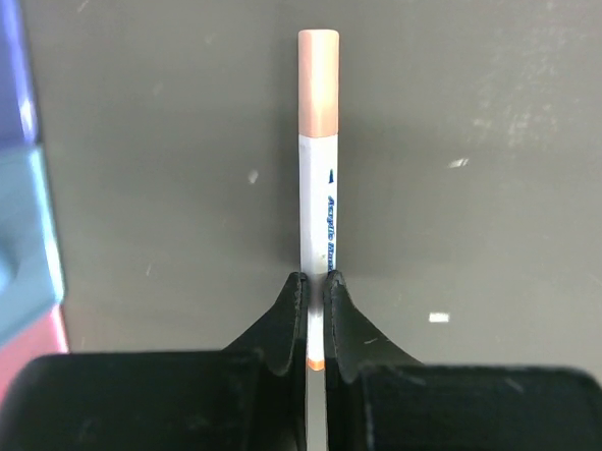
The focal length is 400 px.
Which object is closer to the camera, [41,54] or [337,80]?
[337,80]

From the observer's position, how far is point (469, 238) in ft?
0.457

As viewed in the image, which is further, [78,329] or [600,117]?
[78,329]

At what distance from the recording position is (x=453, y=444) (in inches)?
1.13

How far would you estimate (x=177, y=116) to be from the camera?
0.144 m

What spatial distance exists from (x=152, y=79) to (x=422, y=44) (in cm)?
9.1

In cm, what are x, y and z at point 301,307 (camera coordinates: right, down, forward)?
(0.0, 2.3, 10.9)

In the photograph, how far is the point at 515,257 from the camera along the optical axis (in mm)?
138

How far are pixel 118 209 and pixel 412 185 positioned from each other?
116 mm

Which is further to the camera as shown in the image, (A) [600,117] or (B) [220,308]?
(B) [220,308]

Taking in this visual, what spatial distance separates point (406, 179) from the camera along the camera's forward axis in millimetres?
136

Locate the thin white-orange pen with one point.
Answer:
[318,160]

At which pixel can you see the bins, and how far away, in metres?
[14,241], 0.156 metres

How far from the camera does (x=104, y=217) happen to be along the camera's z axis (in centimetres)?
16.7

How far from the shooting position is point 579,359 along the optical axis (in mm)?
149

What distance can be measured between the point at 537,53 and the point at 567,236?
0.061m

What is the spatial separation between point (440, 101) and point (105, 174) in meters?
0.128

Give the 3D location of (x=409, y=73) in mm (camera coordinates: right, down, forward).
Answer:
(34, -47, 123)

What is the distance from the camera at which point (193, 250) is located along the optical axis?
16.5cm

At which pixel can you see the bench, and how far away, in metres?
(493, 190), 0.131 metres
